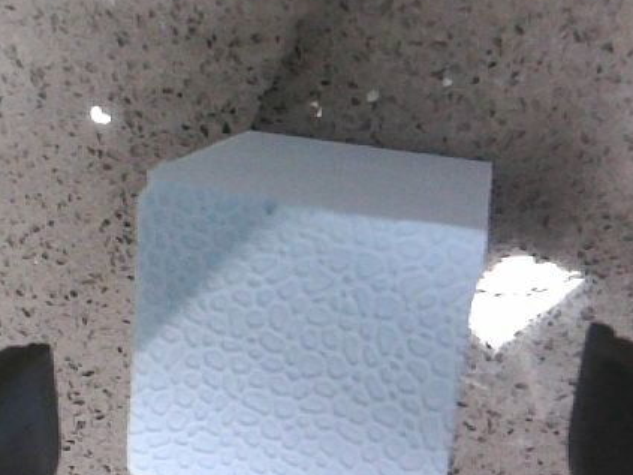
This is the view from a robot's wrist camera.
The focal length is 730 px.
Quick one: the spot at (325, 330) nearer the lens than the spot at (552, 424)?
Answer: yes
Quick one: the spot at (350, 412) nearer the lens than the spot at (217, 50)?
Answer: yes
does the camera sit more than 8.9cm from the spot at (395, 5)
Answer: yes
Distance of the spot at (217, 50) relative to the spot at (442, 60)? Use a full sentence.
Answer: The spot at (442, 60) and the spot at (217, 50) are 5cm apart.
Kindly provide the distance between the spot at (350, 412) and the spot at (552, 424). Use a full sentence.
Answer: As the crow flies, the spot at (350, 412) to the spot at (552, 424) is 8cm.
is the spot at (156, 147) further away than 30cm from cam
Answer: no
